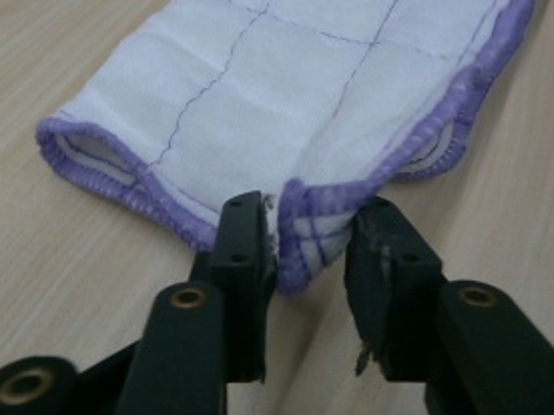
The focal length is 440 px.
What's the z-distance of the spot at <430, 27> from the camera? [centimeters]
Roughly 15.1 centimetres.

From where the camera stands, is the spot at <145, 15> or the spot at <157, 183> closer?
The spot at <157, 183>, I think.

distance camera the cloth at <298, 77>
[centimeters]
I'd estimate 14.5 centimetres.

